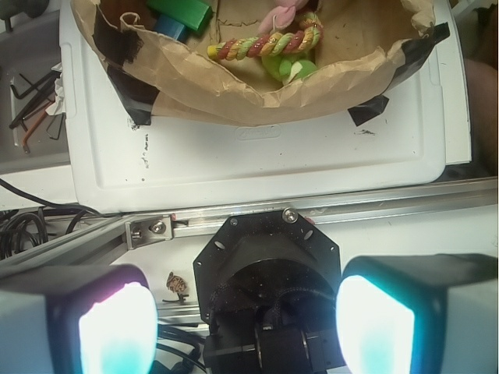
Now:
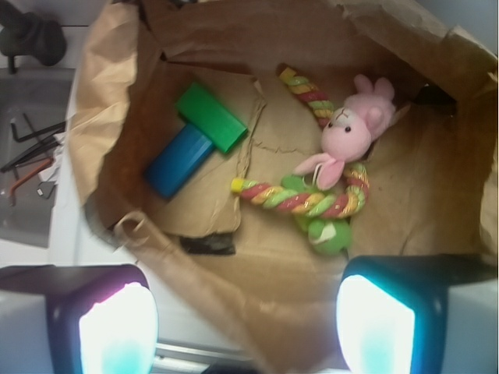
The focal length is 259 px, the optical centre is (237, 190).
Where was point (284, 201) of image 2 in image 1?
[252, 45]
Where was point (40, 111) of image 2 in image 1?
[34, 65]
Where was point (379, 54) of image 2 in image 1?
out of view
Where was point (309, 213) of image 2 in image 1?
[274, 50]
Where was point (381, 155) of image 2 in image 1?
[331, 8]
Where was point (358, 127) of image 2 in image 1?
out of view
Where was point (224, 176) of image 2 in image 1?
[202, 51]
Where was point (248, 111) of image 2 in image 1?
out of view
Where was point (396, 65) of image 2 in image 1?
out of view
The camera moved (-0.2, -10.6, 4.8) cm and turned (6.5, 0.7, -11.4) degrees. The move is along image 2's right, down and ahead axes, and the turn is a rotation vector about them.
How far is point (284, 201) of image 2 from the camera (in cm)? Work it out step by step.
Same point in image 1: (252, 45)
Lens distortion: small
Corrected for the turn = (252, 45) rotated by (-6.5, -0.7, 11.4) degrees = (272, 86)
Parallax in y = 86 − 201 = -115 px
Pixels from centre = 86 − 190 = -104 px
Depth = (focal length × move down − pixels from centre × move ahead) ÷ parallax = (259 × (-10.6) − (-104) × 4.8) ÷ (-115) = (-2745.4 − (-499.2)) ÷ (-115) = -2246.2 ÷ (-115) = 19.5 cm
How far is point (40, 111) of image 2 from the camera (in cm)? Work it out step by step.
Same point in image 1: (34, 65)
Lens distortion: too large to triangulate
Depth by eye ≈ 36.8 cm
